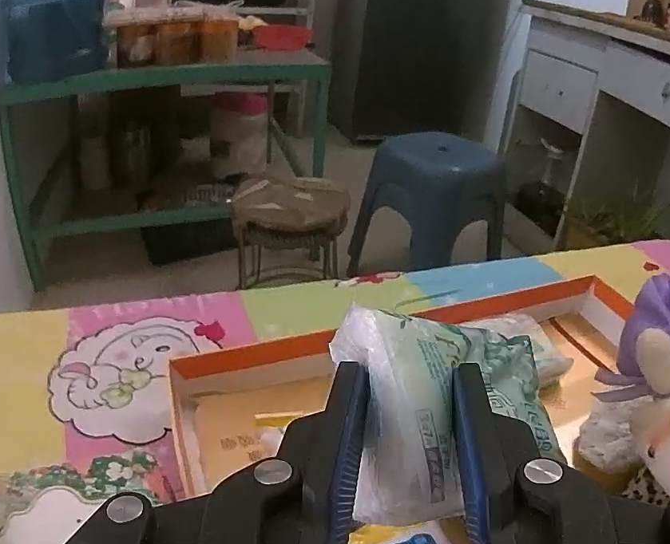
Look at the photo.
Camera-to-spot at (66, 262) range? Round it. Don't use digits.
One hundred thirty-one centimetres.
The spot at (403, 157) is how far from the camera? Round it. Don't use digits.
One hundred six centimetres.
Please tell me the depth of the spot at (101, 273) as seen from the camera. Round it. Don't use digits.
One hundred twenty-nine centimetres.
i need the depth for the spot at (595, 383)
Round it. Don't use digits.
Twenty-eight centimetres.
So which is further, the spot at (272, 535) or the spot at (54, 485)?
The spot at (54, 485).
Report the depth value at the spot at (5, 245). Round it. Don't use digits.
Ninety-nine centimetres.
Using depth, how far is the spot at (101, 273) from the spot at (595, 383)? Round it. Don't use digits.
One hundred thirty-two centimetres.
Report the point-to-point distance between the spot at (54, 485) and the spot at (403, 157). Round it. Don't use digits.
One hundred centimetres.
